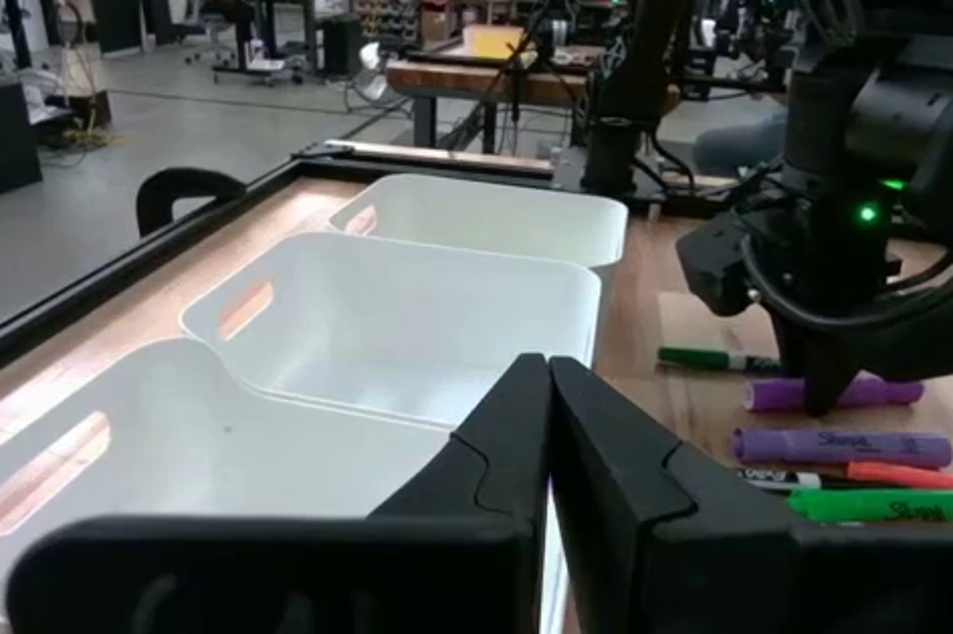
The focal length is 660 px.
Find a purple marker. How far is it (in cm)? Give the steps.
Location: (762, 445)
Endpoints: (731, 443), (951, 451)
Apparent size = √((951 - 731)² + (451 - 443)²) = 220 px
Actual size ≈ 11.9 cm
Distance = focal length × actual size / apparent size = 660 × 11.9 / 220 = 35.7 cm
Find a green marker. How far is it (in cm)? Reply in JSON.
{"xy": [828, 505], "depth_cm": 31.3}
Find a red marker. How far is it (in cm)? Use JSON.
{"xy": [865, 471], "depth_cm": 34.2}
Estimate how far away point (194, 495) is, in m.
0.303
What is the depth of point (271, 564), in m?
0.034
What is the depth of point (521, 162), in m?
0.859
